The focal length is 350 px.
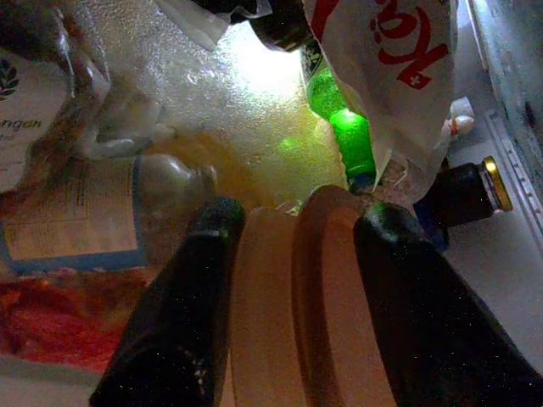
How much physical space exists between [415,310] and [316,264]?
37mm

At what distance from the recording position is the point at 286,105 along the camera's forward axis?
0.377 metres

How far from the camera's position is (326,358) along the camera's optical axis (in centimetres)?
8.3

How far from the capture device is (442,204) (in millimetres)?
440

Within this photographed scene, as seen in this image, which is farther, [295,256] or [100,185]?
[100,185]

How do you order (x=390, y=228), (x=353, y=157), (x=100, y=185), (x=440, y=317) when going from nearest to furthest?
1. (x=440, y=317)
2. (x=390, y=228)
3. (x=100, y=185)
4. (x=353, y=157)

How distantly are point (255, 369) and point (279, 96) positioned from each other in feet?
1.090

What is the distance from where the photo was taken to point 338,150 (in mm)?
368

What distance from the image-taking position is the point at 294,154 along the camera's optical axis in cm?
36.8

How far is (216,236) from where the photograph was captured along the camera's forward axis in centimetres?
7.8

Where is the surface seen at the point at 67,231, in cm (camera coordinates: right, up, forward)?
(-13.1, -1.8, 21.9)

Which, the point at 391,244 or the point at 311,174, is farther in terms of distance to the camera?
the point at 311,174

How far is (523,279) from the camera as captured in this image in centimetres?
39.5

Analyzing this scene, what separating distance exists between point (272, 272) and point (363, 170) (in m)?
0.254

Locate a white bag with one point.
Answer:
[399, 59]

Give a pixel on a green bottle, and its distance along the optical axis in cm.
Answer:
(344, 127), 35.4 cm

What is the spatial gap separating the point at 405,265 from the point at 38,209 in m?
0.224

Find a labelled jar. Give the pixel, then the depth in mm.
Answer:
[102,208], 218 mm

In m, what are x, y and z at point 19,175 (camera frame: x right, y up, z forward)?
(-0.119, 0.013, 0.162)

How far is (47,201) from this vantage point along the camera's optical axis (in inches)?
8.41
